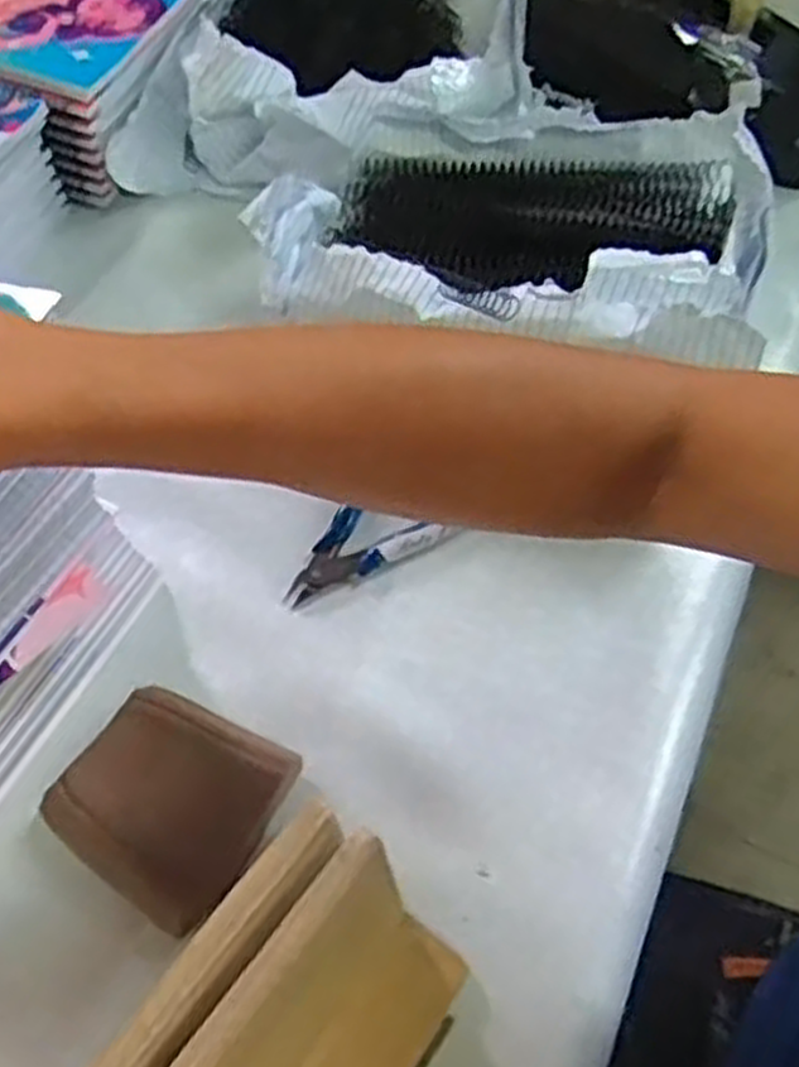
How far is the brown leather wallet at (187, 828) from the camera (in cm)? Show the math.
Edges: (244, 728), (109, 888)
True size ≈ 9.3 cm
Size in the image = √((244 - 109)² + (888 - 728)²) = 209 px
Focal length ≈ 1010 px
Distance = focal length · true size / size in the image = 1010 · 9.3 / 209 = 44.9 cm
